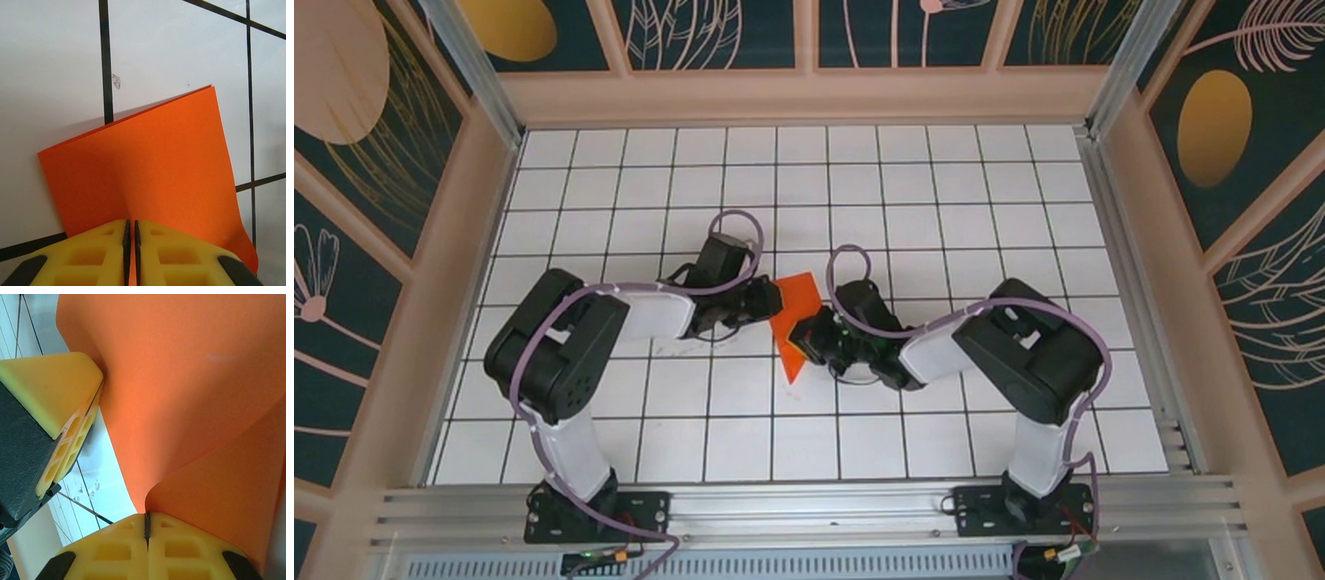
Q: Estimate how far from the lens the paper @ (147, 166) is.
[A] 3.9 inches
[B] 2.3 inches
A: A
Q: How do the point at (250, 56) and the point at (119, 155) compare, which is closer to the camera?
[A] the point at (119, 155)
[B] the point at (250, 56)
A: A
Q: Which sits in front relative to the camera, the point at (267, 236) or the point at (96, 159)?
[A] the point at (96, 159)
[B] the point at (267, 236)
A: A
Q: How far into the scene is the point at (104, 62), counting from the camera?
[A] 5.1 inches
[B] 3.5 inches
A: B
